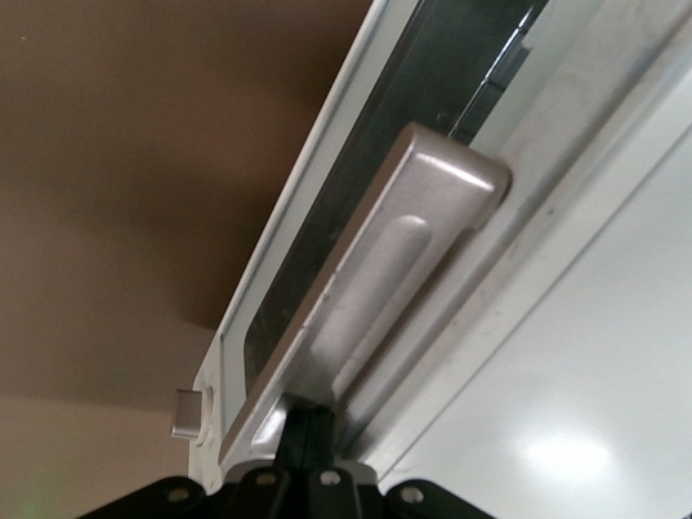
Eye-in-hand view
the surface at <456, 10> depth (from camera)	0.184 meters
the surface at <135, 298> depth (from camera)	0.348 meters
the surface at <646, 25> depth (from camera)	0.096 meters
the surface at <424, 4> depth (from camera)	0.204 meters
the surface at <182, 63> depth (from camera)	0.262 meters
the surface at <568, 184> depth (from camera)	0.103 meters
